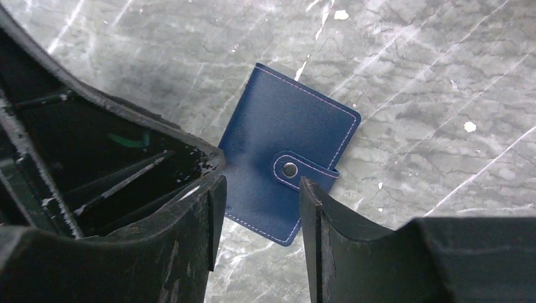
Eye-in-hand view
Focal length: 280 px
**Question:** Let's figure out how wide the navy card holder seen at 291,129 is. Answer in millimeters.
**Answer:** 80 millimeters

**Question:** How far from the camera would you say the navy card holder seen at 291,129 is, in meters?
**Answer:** 0.178 meters

